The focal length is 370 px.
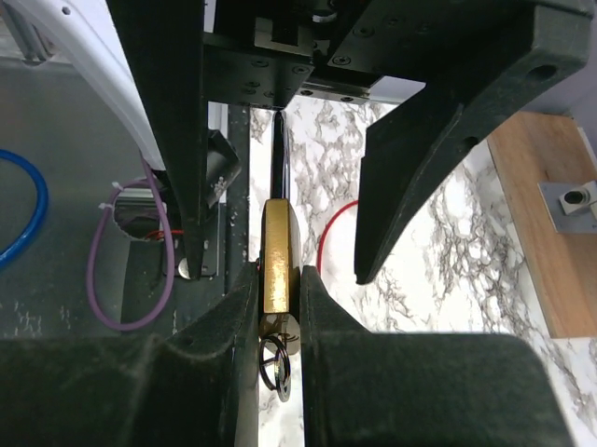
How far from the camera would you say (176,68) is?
93 millimetres

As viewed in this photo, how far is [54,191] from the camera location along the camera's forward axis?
484 millimetres

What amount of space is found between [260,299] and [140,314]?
38.4cm

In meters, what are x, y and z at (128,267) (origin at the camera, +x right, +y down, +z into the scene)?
(-0.220, 0.054, 0.464)

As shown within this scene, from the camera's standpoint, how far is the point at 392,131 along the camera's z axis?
0.512 ft

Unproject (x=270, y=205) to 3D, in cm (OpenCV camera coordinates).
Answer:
(-1.1, -0.7, 13.6)

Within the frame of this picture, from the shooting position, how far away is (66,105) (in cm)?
54.1

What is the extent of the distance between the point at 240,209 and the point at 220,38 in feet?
1.388

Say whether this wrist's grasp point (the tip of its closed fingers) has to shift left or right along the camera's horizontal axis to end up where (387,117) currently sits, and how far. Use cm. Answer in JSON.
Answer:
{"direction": "right", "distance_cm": 4.5}

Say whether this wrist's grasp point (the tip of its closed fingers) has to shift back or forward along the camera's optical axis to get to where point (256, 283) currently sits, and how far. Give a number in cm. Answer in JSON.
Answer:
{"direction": "back", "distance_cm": 2.8}

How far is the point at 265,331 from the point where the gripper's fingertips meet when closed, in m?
0.034

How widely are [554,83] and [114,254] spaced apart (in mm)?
485

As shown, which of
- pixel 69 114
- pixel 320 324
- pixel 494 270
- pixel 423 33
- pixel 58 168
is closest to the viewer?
pixel 320 324

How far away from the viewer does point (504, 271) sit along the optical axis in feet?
1.903

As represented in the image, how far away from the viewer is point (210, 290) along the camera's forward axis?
0.477m

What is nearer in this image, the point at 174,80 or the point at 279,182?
the point at 174,80

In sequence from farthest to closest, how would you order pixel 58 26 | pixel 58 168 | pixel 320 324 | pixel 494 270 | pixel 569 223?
pixel 569 223
pixel 494 270
pixel 58 168
pixel 58 26
pixel 320 324

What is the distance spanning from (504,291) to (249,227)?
40.4 centimetres

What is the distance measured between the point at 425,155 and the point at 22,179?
21.38 inches

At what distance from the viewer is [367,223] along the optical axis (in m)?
0.170

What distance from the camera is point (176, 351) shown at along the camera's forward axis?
1.64 inches

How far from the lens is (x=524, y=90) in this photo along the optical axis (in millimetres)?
107

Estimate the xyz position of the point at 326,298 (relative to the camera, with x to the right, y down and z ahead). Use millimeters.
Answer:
(7, 21, 104)

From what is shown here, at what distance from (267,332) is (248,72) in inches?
3.70

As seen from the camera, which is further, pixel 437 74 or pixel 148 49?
pixel 437 74

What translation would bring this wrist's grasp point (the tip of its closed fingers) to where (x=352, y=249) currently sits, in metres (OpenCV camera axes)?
(0.082, 0.015, 0.393)

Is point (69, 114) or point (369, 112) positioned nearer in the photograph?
point (69, 114)
